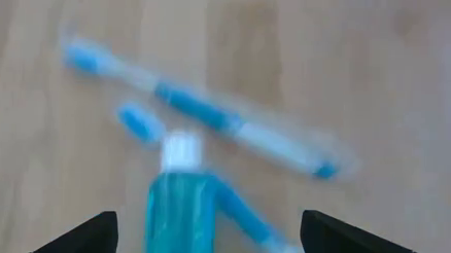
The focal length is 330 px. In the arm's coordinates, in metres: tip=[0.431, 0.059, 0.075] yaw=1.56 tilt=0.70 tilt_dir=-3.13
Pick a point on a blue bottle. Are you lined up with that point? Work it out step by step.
Blue bottle: pixel (179, 231)
Spot straight below the gripper: (200, 244)
Offset right in the image ≈ -0.010 m
Offset up in the image ≈ 0.006 m
Image right, in the arm's axes = (cos(yaw), sin(yaw)) = (cos(1.56), sin(1.56)) = (0.011, 1.000)
Image up, in the arm's axes = (-sin(yaw), cos(yaw)) = (-1.000, 0.011)
Move = offset right × image right + offset up × image up = -0.010 × (0.011, 1.000) + 0.006 × (-1.000, 0.011) = (-0.006, -0.010) m
New position = tip + move = (0.431, 0.059) + (-0.006, -0.010) = (0.425, 0.049) m
Length of the move = √((-0.006)² + (-0.010)²) = 0.012 m
Lined up (within 0.02 m)? 0.012 < 0.02, so yes
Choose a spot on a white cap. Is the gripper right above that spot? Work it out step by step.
White cap: pixel (181, 143)
Spot straight below the gripper: (200, 244)
Offset right in the image ≈ -0.009 m
Offset up in the image ≈ 0.059 m
Image right, in the arm's axes = (cos(yaw), sin(yaw)) = (cos(1.56), sin(1.56)) = (0.011, 1.000)
Image up, in the arm's axes = (-sin(yaw), cos(yaw)) = (-1.000, 0.011)
Move = offset right × image right + offset up × image up = -0.009 × (0.011, 1.000) + 0.059 × (-1.000, 0.011) = (-0.059, -0.008) m
New position = tip + move = (0.431, 0.059) + (-0.059, -0.008) = (0.372, 0.051) m
Length of the move = √((-0.059)² + (-0.008)²) = 0.060 m
Lined up (within 0.02 m)? 0.060 ≥ 0.02, so no
